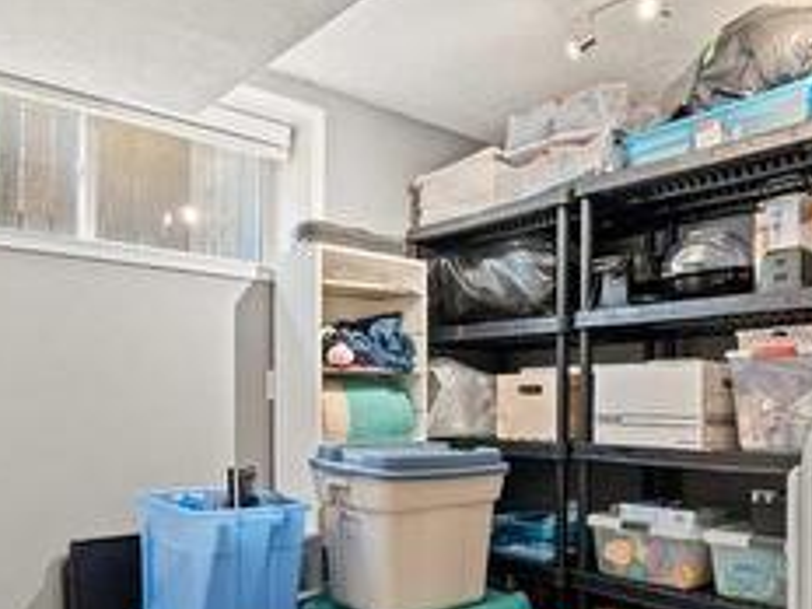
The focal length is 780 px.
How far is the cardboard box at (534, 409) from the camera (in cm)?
284.8
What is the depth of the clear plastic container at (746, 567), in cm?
223.2
